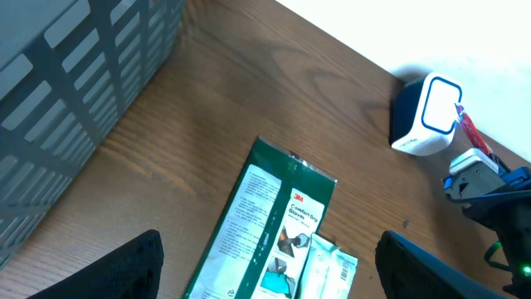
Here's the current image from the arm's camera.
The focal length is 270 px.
| L/R of the package at 253,258 w.r.t. gripper | left |
| the barcode horizontal side vs hand | right |
| depth of the barcode | 380 millimetres |
| end effector advance needed to reach the package at 253,258 | 171 millimetres |
